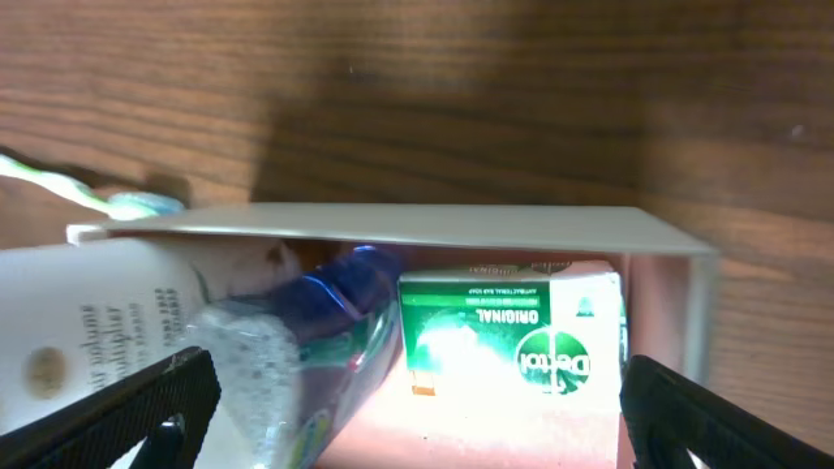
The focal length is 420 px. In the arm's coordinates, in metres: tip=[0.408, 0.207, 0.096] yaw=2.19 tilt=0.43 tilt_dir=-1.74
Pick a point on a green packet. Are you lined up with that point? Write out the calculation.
Green packet: pixel (514, 327)
Where the gripper would land: (471, 300)
Gap right in the image ≈ 0.017 m
Gap up in the image ≈ -0.009 m
Image right, in the arm's axes = (cos(yaw), sin(yaw)) = (cos(2.19), sin(2.19)) = (-0.580, 0.814)
Image up, in the arm's axes = (-sin(yaw), cos(yaw)) = (-0.814, -0.580)
Move = gap right × image right + gap up × image up = 0.017 × (-0.580, 0.814) + (-0.009) × (-0.814, -0.580) = (-0.003, 0.019) m
Target = tip + move = (0.408, 0.207) + (-0.003, 0.019) = (0.405, 0.226) m
Length of the move = √((-0.003)² + 0.019²) = 0.019 m
Lined up (within 0.02 m)? 0.019 < 0.02, so yes
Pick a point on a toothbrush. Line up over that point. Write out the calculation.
Toothbrush: pixel (132, 206)
Where the gripper would land: (471, 300)
Gap right in the image ≈ -0.192 m
Gap up in the image ≈ 0.031 m
Image right, in the arm's axes = (cos(yaw), sin(yaw)) = (cos(2.19), sin(2.19)) = (-0.580, 0.814)
Image up, in the arm's axes = (-sin(yaw), cos(yaw)) = (-0.814, -0.580)
Move = gap right × image right + gap up × image up = -0.192 × (-0.580, 0.814) + 0.031 × (-0.814, -0.580) = (0.086, -0.174) m
Target = tip + move = (0.408, 0.207) + (0.086, -0.174) = (0.494, 0.033) m
Length of the move = √(0.086² + (-0.174)²) = 0.194 m
Already lined up (within 0.02 m)? 0.194 ≥ 0.02, so no
